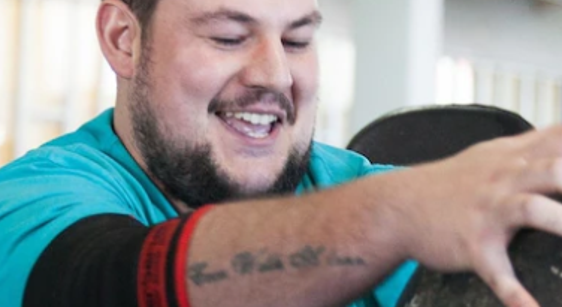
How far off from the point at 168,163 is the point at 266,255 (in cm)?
77

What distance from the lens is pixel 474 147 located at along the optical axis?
4.37 ft

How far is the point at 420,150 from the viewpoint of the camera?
303 centimetres

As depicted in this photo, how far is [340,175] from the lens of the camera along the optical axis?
2370 mm

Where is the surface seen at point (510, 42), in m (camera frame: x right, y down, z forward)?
(2.86, -1.38, 18.55)

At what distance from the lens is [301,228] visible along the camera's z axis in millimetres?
1378

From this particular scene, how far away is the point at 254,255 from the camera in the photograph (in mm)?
1390

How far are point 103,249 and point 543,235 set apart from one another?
1.40ft

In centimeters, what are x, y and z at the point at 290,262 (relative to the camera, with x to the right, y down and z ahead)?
(1, 10, 137)

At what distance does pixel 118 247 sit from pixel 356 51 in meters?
8.07

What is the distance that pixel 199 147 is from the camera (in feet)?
6.96

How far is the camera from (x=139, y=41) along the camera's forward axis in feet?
7.11

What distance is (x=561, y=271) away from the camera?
1.35 m

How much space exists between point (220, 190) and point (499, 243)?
90cm

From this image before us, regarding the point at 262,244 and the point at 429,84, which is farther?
the point at 429,84

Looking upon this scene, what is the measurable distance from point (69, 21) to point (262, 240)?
1217cm

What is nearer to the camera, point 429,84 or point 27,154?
point 27,154

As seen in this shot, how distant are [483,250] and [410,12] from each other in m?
8.02

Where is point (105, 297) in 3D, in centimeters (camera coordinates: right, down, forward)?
(-17, 14, 143)

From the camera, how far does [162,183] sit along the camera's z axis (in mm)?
2154

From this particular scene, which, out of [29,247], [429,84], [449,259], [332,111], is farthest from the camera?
[332,111]

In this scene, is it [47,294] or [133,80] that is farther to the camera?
[133,80]

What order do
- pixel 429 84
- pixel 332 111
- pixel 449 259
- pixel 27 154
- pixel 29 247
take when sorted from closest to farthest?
1. pixel 449 259
2. pixel 29 247
3. pixel 27 154
4. pixel 429 84
5. pixel 332 111
